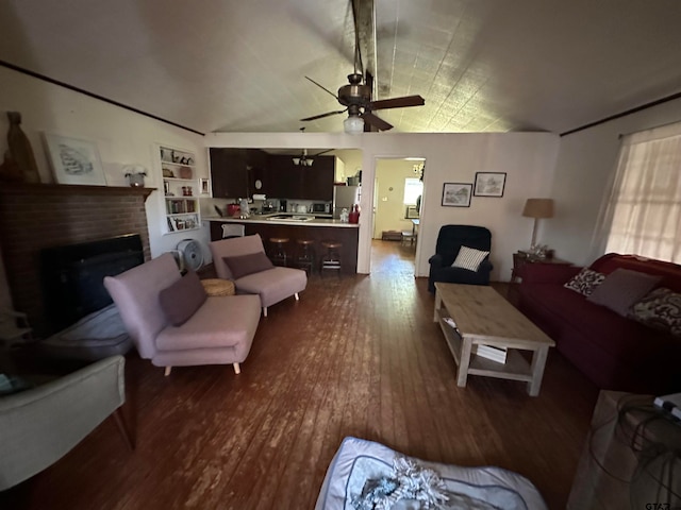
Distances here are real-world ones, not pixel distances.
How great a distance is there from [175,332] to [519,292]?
12.0 feet

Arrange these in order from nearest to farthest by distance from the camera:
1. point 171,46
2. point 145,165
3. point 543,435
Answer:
point 543,435, point 171,46, point 145,165

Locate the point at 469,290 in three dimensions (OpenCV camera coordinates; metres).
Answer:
(1.36, 0.38, 2.87)

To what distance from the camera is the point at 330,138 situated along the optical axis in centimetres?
466

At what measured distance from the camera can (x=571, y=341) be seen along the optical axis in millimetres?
2336

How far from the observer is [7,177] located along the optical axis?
2205mm

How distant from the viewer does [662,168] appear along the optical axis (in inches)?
103

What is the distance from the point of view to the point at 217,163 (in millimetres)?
5160

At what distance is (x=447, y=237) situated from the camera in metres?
4.19

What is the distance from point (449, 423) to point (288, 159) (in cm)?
628

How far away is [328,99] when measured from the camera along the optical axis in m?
4.64

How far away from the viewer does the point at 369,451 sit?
1391mm

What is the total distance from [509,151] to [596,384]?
3562mm

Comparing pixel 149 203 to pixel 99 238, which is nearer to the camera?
pixel 99 238

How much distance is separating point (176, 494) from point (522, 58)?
4177 mm

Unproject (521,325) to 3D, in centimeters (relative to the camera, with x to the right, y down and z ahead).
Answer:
(139, 54, 208)

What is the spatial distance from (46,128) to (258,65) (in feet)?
7.14

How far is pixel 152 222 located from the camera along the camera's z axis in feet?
12.9

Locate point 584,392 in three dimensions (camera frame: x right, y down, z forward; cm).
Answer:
(183, 104, 205)

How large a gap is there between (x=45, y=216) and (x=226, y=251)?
1591mm

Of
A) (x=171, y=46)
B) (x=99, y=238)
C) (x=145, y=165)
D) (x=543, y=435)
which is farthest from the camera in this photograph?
(x=145, y=165)

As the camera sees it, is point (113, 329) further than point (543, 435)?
Yes

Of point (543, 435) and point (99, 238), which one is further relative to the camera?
point (99, 238)
